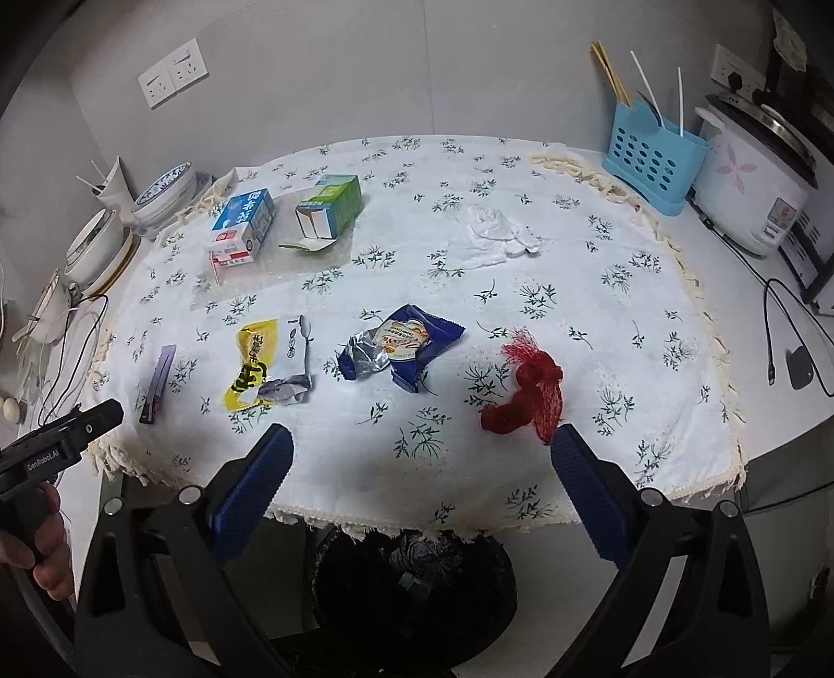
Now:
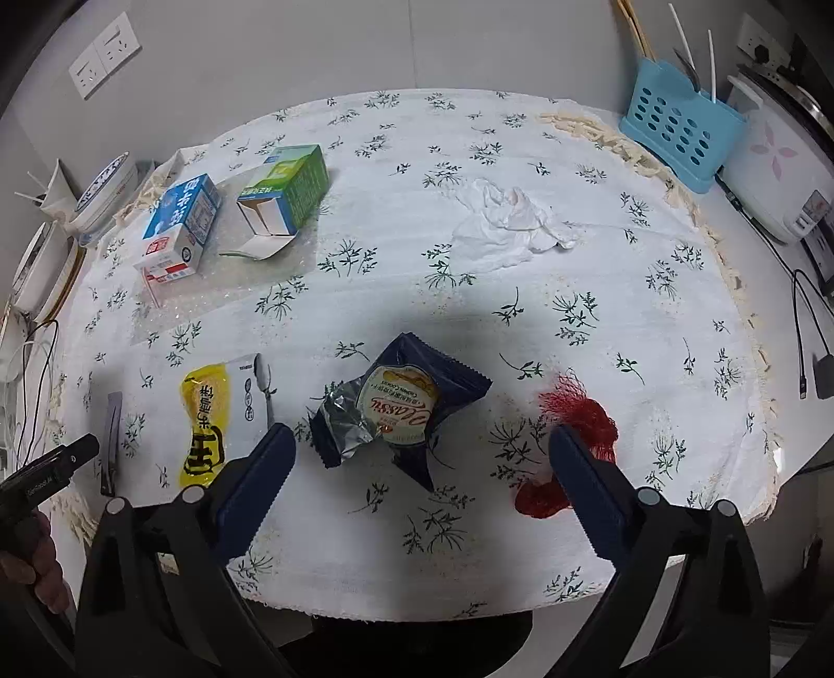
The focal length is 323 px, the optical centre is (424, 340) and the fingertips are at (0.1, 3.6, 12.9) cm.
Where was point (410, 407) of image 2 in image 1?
[407, 340]
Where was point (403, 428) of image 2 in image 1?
[401, 350]
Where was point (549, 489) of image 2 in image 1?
[506, 410]
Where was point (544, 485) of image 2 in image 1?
[502, 406]
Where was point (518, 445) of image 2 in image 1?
[486, 382]
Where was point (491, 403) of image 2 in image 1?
[467, 352]
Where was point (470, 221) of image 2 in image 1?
[461, 232]
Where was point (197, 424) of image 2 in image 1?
[247, 359]
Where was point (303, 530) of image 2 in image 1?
[318, 438]
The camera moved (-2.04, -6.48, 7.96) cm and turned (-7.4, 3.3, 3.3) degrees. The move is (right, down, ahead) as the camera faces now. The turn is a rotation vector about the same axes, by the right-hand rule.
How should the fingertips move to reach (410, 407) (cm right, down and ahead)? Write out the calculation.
In image 1: (407, 340)
Lens distortion: small
Corrected for the turn = (407, 340) rotated by (7.4, -3.3, -3.3) degrees = (387, 299)
Disparity in y = 299 - 407 = -108 px
Pixels from centre = 299 - 340 = -41 px
Depth = (focal length × move down - pixels from centre × move ahead) / disparity = (323 × (-6.48) - (-41) × 7.96) / (-108) = (-2093.04 - (-326.36)) / (-108) = -1766.68 / (-108) = 16.4 cm
Right of the camera = (x - centre x) × depth / focal length = (410 - 424) × 16.4 / 323 = -0.7 cm
Down from the camera = (y - centre y) × depth / focal length = (407 - 340) × 16.4 / 323 = 3.4 cm
Offset = (right, down, depth) - fingertips = (-0.7, 3.4, 16.4) - (0.1, 3.6, 12.9) = (-0.8, -0.2, 3.5) cm
Between the fingers? no
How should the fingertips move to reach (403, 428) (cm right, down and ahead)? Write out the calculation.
In image 1: (401, 350)
Lens distortion: small
Corrected for the turn = (401, 350) rotated by (7.4, -3.3, -3.3) degrees = (381, 310)
Disparity in y = 310 - 428 = -118 px
Pixels from centre = 310 - 340 = -30 px
Depth = (focal length × move down - pixels from centre × move ahead) / disparity = (323 × (-6.48) - (-30) × 7.96) / (-118) = (-2093.04 - (-238.8)) / (-118) = -1854.24 / (-118) = 15.7 cm
Right of the camera = (x - centre x) × depth / focal length = (403 - 424) × 15.7 / 323 = -1.0 cm
Down from the camera = (y - centre y) × depth / focal length = (428 - 340) × 15.7 / 323 = 4.3 cm
Offset = (right, down, depth) - fingertips = (-1.0, 4.3, 15.7) - (0.1, 3.6, 12.9) = (-1.1, 0.7, 2.8) cm
Between the fingers? no
